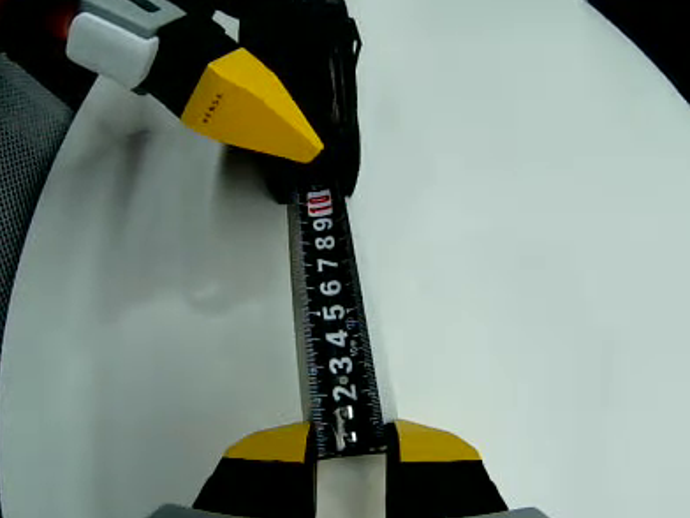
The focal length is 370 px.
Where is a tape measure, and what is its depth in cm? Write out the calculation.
Position in the image: (338, 370)
Endpoints: (298, 325), (364, 315)
Size in pixels = √((364 - 298)² + (325 - 315)²) = 67 px
Actual size ≈ 2.2 cm
Distance from the camera = focal length × actual size / size in pixels = 370 × 2.2 / 67 = 12.1 cm
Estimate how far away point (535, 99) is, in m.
0.219
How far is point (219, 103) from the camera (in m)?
0.117
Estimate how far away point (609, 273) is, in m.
0.156
